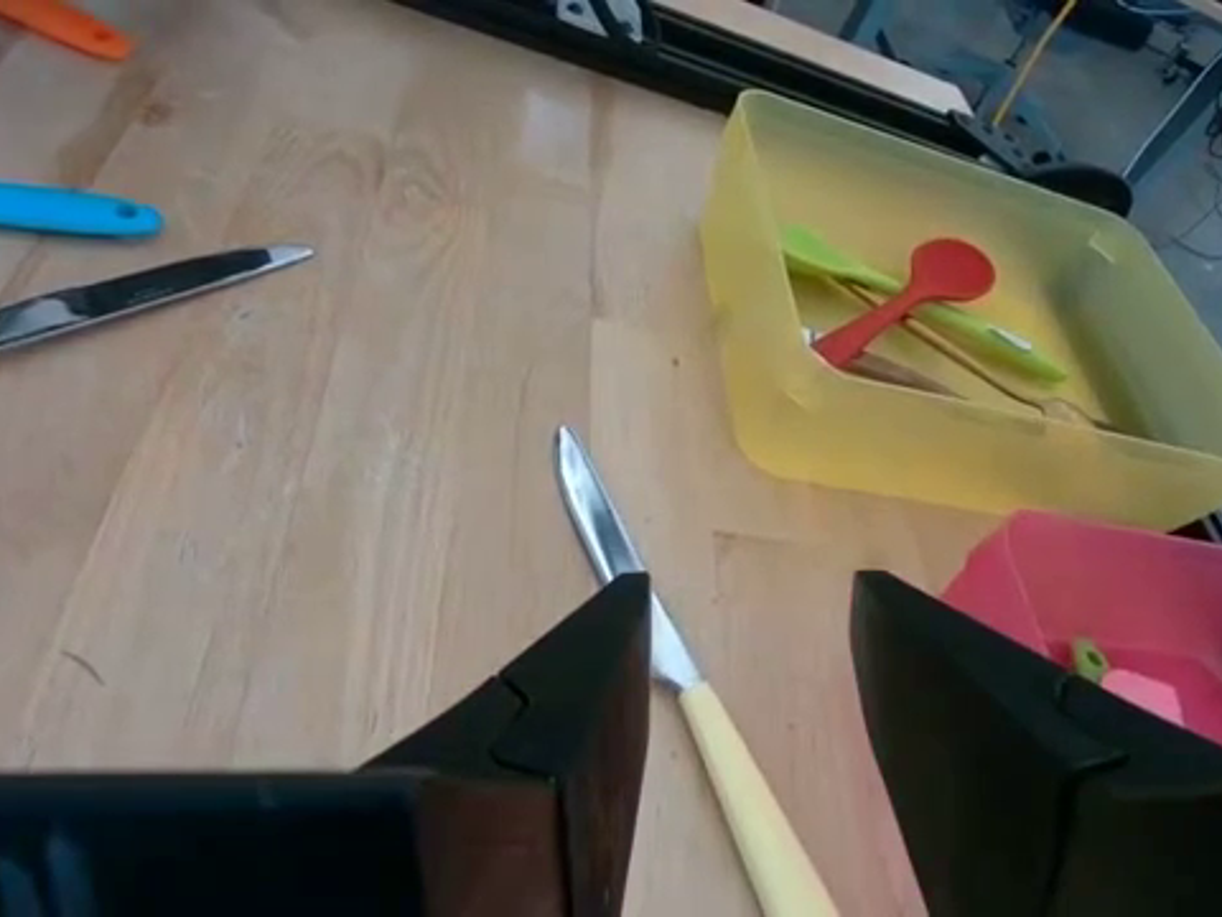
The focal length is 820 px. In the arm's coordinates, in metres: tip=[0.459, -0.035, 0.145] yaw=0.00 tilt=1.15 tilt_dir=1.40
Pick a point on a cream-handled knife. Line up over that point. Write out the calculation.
Cream-handled knife: pixel (785, 880)
Where the gripper would land: (516, 897)
Offset right in the picture ≈ 0.071 m
Offset up in the picture ≈ 0.009 m
Picture right, in the arm's axes = (cos(yaw), sin(yaw)) = (cos(0.00), sin(0.00)) = (1.000, 0.000)
Picture up, in the arm's axes = (-sin(yaw), cos(yaw)) = (0.000, 1.000)
Move = offset right × picture right + offset up × picture up = 0.071 × (1.000, 0.000) + 0.009 × (0.000, 1.000) = (0.071, 0.009) m
Goal = tip + move = (0.459, -0.035) + (0.071, 0.009) = (0.530, -0.026) m
Distance to move = √(0.071² + 0.009²) = 0.072 m
Lined up to begin with (within 0.02 m)? 0.072 ≥ 0.02, so no
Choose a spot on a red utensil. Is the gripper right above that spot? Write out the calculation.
Red utensil: pixel (950, 266)
Where the gripper would land: (516, 897)
Offset right in the picture ≈ 0.183 m
Offset up in the picture ≈ 0.315 m
Picture right, in the arm's axes = (cos(yaw), sin(yaw)) = (cos(0.00), sin(0.00)) = (1.000, 0.000)
Picture up, in the arm's axes = (-sin(yaw), cos(yaw)) = (0.000, 1.000)
Move = offset right × picture right + offset up × picture up = 0.183 × (1.000, 0.000) + 0.315 × (0.000, 1.000) = (0.183, 0.315) m
Goal = tip + move = (0.459, -0.035) + (0.183, 0.315) = (0.642, 0.280) m
Distance to move = √(0.183² + 0.315²) = 0.364 m
Lined up (within 0.02 m)? 0.364 ≥ 0.02, so no
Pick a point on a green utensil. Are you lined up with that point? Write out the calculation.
Green utensil: pixel (813, 258)
Where the gripper would land: (516, 897)
Offset right in the picture ≈ 0.101 m
Offset up in the picture ≈ 0.287 m
Picture right, in the arm's axes = (cos(yaw), sin(yaw)) = (cos(0.00), sin(0.00)) = (1.000, 0.000)
Picture up, in the arm's axes = (-sin(yaw), cos(yaw)) = (0.000, 1.000)
Move = offset right × picture right + offset up × picture up = 0.101 × (1.000, 0.000) + 0.287 × (0.000, 1.000) = (0.101, 0.287) m
Goal = tip + move = (0.459, -0.035) + (0.101, 0.287) = (0.560, 0.252) m
Distance to move = √(0.101² + 0.287²) = 0.304 m
Lined up (within 0.02 m)? 0.304 ≥ 0.02, so no
